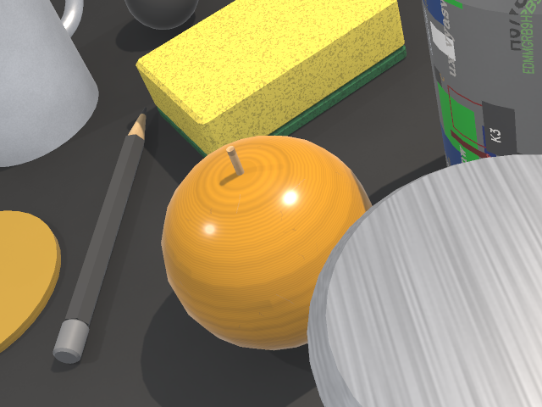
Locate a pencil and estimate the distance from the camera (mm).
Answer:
(100,248), 310 mm

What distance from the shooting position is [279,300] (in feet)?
0.727

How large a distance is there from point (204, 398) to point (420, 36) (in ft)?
0.676

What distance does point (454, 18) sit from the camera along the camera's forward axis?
8.01 inches

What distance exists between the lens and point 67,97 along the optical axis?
379 mm

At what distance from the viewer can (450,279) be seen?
4.57 inches

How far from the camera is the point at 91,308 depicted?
29.4cm

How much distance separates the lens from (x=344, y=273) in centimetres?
12.3

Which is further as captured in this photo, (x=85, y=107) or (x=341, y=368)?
(x=85, y=107)

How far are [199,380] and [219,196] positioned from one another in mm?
75

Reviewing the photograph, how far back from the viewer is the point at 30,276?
318 millimetres

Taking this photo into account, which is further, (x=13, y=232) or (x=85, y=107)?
(x=85, y=107)

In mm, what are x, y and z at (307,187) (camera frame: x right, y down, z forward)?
(11, -5, 225)

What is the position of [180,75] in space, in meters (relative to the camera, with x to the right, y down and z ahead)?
(-0.041, -0.058, 0.337)

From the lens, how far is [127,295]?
0.301 metres

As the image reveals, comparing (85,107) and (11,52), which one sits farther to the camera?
(85,107)

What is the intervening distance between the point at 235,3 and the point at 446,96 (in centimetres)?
16.5

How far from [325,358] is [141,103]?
29.7 cm
